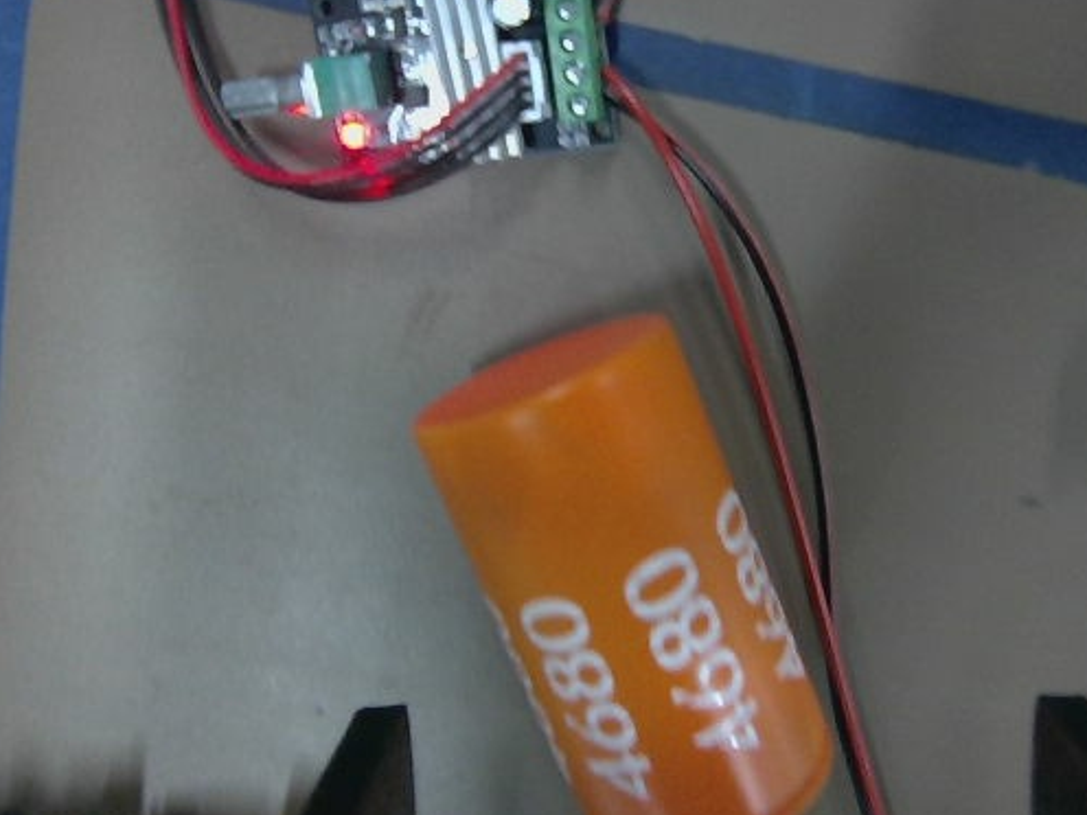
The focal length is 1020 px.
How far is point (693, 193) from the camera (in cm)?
18.4
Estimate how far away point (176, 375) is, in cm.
19.4
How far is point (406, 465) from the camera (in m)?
0.196
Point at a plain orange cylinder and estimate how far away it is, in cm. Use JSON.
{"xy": [577, 465], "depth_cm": 14.7}
